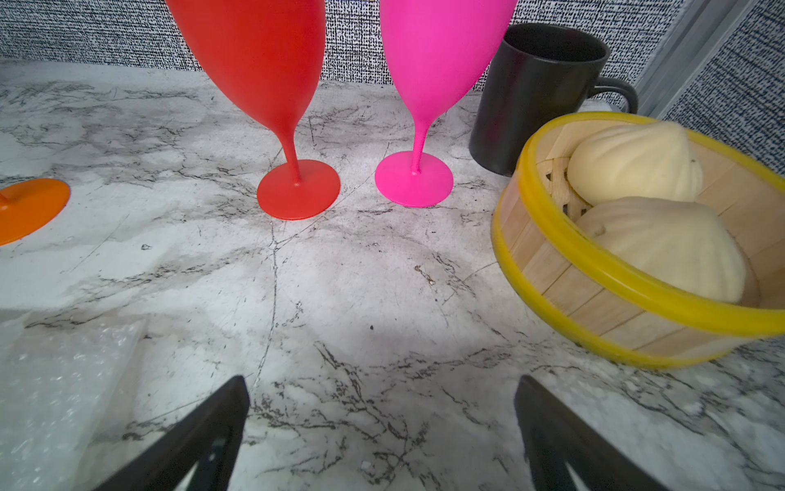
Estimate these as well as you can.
Relative to where the hand is now, is the bubble wrap at 61,369 left or right?
=> Left
How far past the fingertips, in the pointing direction, is the bubble wrap at 61,369, in m?
=> 0.048 metres
Left or right: where is the bowl at 631,318 relative to the jaws?
=> Right
Quick check: fingertips to the bowl at 631,318, along the approach axis, how far, in m?
=> 0.047 metres
